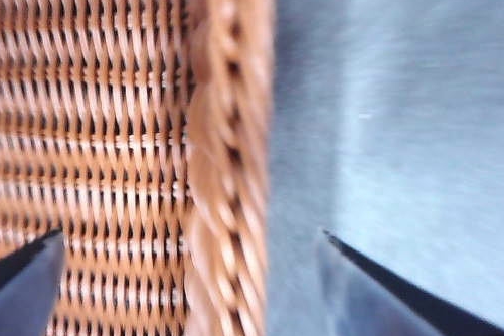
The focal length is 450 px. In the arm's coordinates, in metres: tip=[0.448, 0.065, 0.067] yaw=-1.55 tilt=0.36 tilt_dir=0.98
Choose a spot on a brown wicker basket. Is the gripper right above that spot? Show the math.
Brown wicker basket: pixel (70, 64)
Going straight down, the gripper lands at: (197, 241)
Error right in the picture ≈ -0.066 m
Error up in the picture ≈ 0.052 m
Picture right, in the arm's axes = (cos(yaw), sin(yaw)) = (cos(-1.55), sin(-1.55)) = (0.021, -1.000)
Picture up, in the arm's axes = (-sin(yaw), cos(yaw)) = (1.000, 0.021)
Move = error right × picture right + error up × picture up = -0.066 × (0.021, -1.000) + 0.052 × (1.000, 0.021) = (0.051, 0.067) m
New position = tip + move = (0.448, 0.065) + (0.051, 0.067) = (0.499, 0.132) m
Distance to move = √(0.051² + 0.067²) = 0.084 m
Lined up (within 0.02 m)? 0.084 ≥ 0.02, so no
